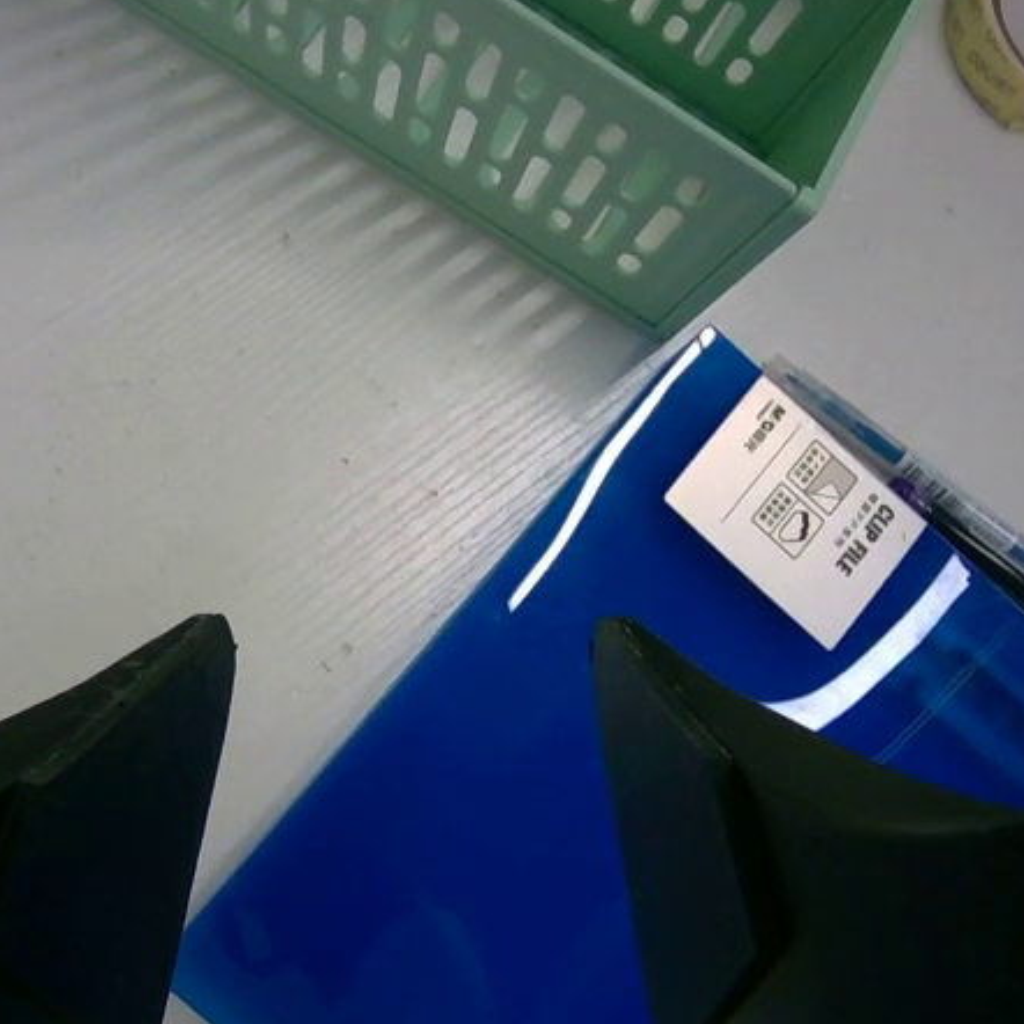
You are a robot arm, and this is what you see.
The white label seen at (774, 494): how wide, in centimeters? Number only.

7

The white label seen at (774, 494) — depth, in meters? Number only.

0.27

